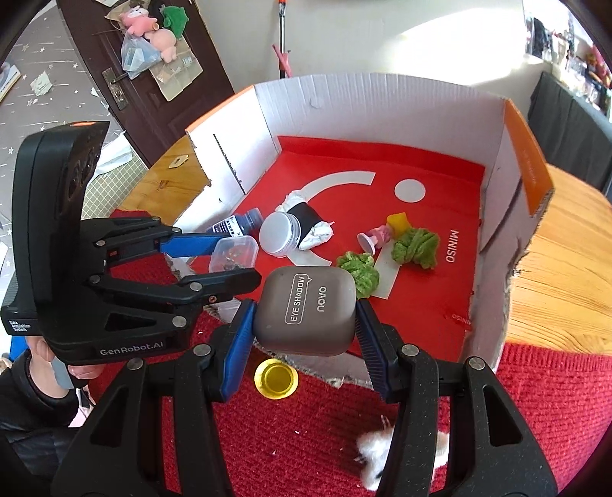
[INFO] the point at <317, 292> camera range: 11 cm.
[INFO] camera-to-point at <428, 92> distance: 16 cm.
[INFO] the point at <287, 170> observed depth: 29 cm.
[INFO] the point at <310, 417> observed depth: 13 cm.
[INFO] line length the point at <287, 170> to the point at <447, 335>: 25 cm.
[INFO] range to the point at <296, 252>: 21 cm.
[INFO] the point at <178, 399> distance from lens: 5 cm.
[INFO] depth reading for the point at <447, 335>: 13 cm.
